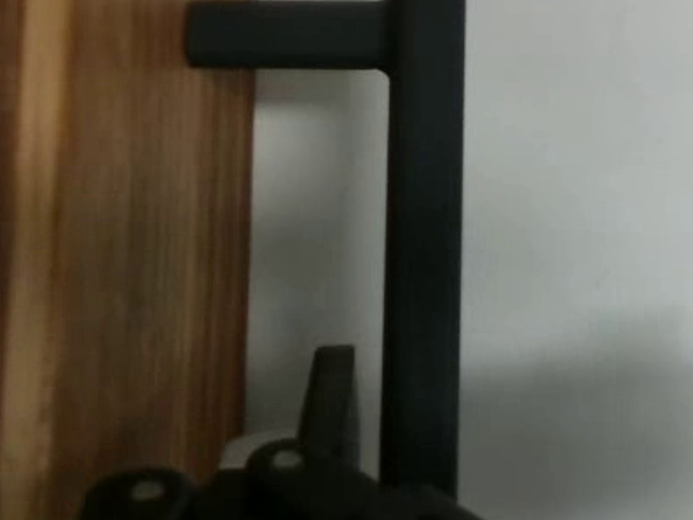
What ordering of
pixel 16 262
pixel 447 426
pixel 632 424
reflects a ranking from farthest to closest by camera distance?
pixel 632 424 → pixel 447 426 → pixel 16 262

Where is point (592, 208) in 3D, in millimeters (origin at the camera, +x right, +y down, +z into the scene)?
(61, -13, 259)

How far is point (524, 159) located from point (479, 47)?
0.03 metres

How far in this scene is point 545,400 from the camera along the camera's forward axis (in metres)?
0.25

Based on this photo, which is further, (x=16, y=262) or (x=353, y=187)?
(x=353, y=187)

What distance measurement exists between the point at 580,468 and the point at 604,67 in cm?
9.9

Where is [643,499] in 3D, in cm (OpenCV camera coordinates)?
(7.0, 5.7, 24.7)

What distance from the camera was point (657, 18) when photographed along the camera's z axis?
0.850 feet

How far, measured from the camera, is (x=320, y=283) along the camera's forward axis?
10.44 inches

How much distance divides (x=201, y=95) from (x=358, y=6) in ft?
0.12

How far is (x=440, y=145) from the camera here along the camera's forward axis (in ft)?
0.66

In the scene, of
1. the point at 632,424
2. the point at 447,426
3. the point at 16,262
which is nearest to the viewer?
the point at 16,262

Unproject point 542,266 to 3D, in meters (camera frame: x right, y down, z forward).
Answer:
(0.049, 0.002, 0.260)

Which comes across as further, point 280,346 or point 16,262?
point 280,346

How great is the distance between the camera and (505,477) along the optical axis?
25.3 cm

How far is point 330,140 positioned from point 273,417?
7.1 cm

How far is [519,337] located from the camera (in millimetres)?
258

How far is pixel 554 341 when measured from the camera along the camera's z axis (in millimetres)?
256

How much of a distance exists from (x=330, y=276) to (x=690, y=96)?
3.93 inches

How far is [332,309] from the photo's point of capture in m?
0.26

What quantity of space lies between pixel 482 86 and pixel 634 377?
0.08 metres

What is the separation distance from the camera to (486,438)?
25.5 centimetres

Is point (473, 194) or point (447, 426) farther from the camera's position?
point (473, 194)
